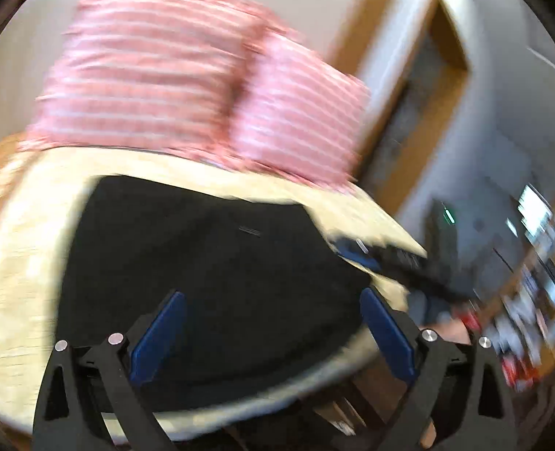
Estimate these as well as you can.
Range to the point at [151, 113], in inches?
It's 13.7 inches away.
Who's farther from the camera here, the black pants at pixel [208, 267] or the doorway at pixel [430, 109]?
the doorway
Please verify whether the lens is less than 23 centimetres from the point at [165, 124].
no
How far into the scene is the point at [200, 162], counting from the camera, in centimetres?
The depth is 42.8 centimetres.
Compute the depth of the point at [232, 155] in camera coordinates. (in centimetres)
Its depth is about 49.7 centimetres.
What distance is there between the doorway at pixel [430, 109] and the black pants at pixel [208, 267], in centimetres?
It's about 190.7 centimetres.
